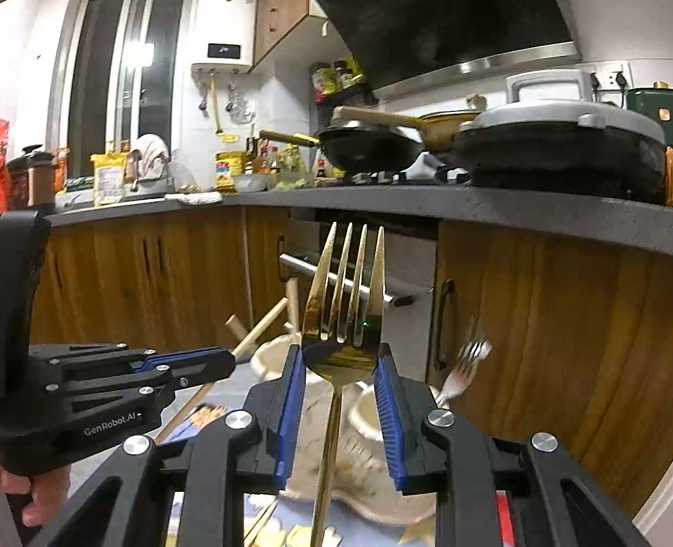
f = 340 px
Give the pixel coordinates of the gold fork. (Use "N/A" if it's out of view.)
column 340, row 330
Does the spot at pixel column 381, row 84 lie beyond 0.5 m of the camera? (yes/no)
yes
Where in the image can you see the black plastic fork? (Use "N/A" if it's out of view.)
N/A
